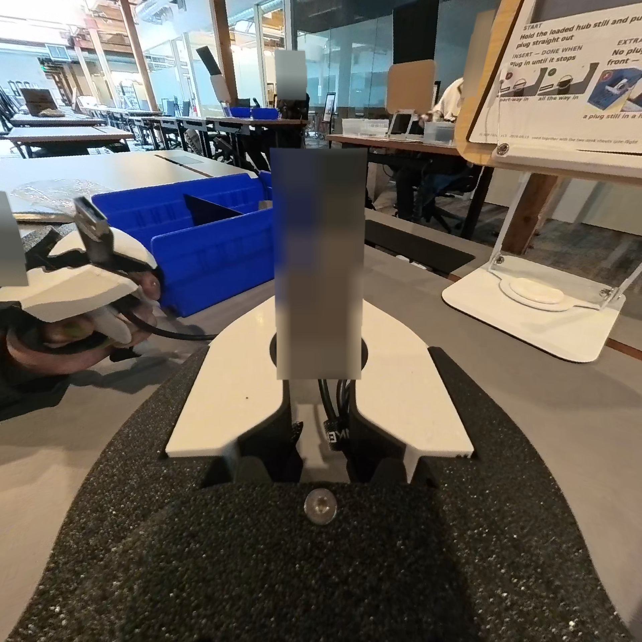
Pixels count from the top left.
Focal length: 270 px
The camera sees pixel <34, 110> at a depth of 328 cm.
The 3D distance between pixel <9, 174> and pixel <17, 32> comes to 626 cm.
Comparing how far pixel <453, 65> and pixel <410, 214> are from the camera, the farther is pixel <453, 65>.
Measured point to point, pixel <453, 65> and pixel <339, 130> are 200 cm apart.
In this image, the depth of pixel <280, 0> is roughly 454 cm.
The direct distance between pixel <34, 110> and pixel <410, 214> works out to 466 cm.
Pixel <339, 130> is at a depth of 475 cm.
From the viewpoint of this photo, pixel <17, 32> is 417 cm away.
